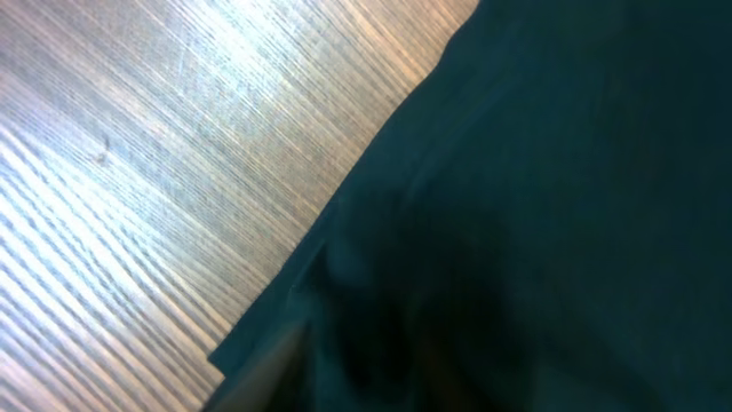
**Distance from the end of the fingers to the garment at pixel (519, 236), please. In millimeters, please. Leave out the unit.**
97

